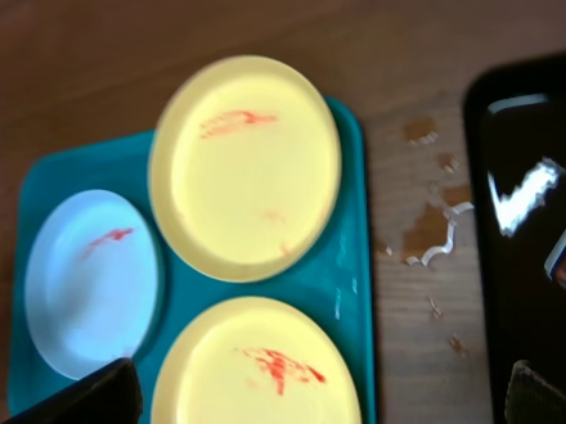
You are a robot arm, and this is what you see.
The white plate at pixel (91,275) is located 415 millimetres from the end effector's fingertips.
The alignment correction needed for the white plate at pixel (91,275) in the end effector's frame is 242 millimetres left and 152 millimetres down.
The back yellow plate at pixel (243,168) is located 293 millimetres from the end effector's fingertips.
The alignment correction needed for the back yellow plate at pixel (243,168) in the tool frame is 70 millimetres left and 33 millimetres down.
